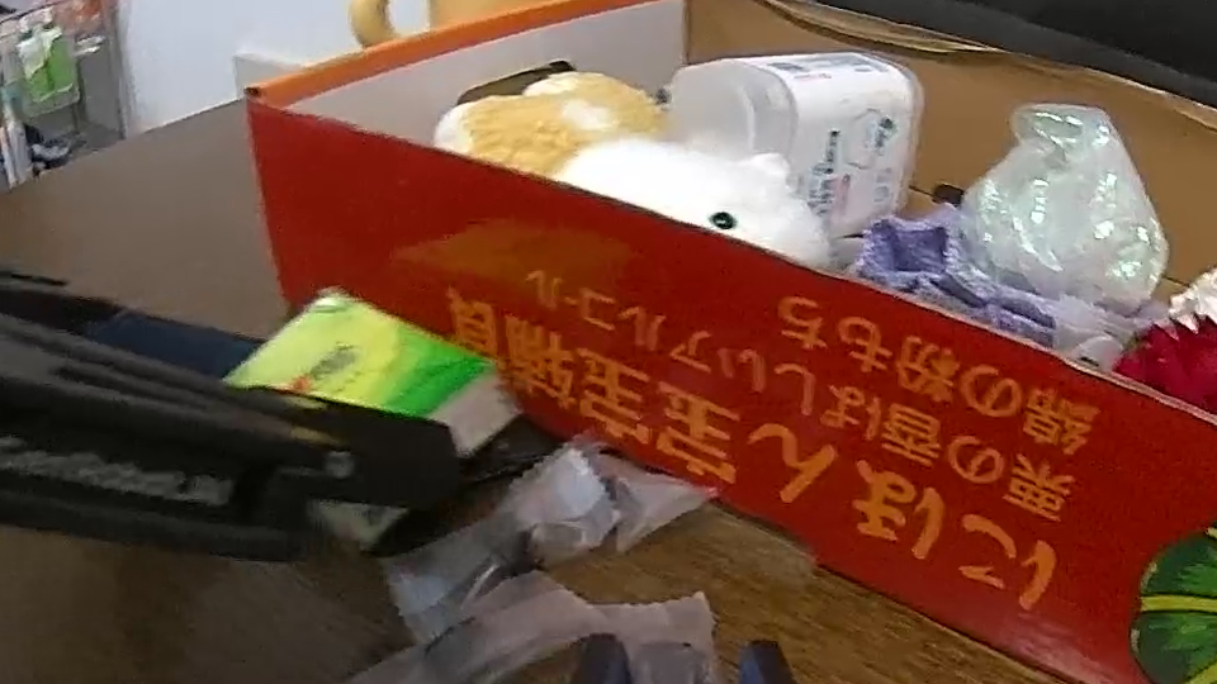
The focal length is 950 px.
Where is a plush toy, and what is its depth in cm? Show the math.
Pixel: (747, 198)
Edge pixels: (596, 144), (818, 218)
Apparent size = √((818 − 596)² + (218 − 144)²) = 234 px
True size ≈ 6.5 cm
Distance from the camera = focal length × true size / apparent size = 950 × 6.5 / 234 = 26.4 cm
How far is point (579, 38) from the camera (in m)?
0.349
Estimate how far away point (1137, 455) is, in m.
0.140
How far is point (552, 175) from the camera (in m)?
0.251
